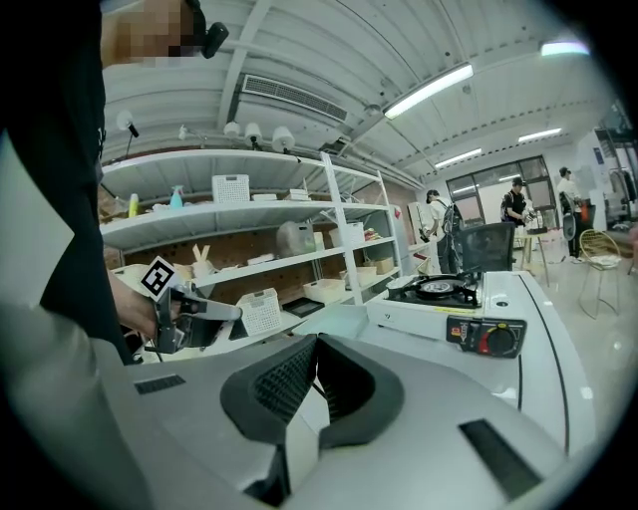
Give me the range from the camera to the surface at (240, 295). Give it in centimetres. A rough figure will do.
140 cm from the camera.
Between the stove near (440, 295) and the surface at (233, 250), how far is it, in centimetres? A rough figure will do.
Estimated: 161 cm.
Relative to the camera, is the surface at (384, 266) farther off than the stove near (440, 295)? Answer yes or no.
yes
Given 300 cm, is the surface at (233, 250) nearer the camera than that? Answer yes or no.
yes
